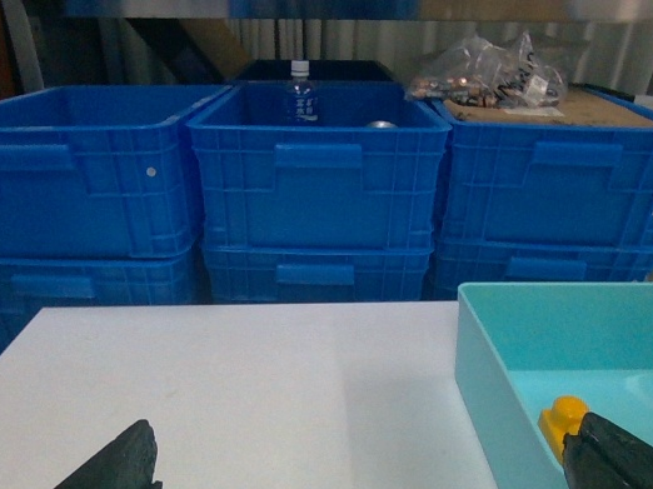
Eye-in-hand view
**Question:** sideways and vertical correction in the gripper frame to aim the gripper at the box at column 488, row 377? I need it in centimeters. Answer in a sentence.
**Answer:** In the tool frame, pointing the fingers straight at the box at column 488, row 377 calls for a shift of 12.1 cm right and 17.5 cm down.

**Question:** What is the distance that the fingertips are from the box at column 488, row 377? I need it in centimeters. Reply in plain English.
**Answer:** Straight-line range from the fingertips to the box at column 488, row 377: 31.9 cm.

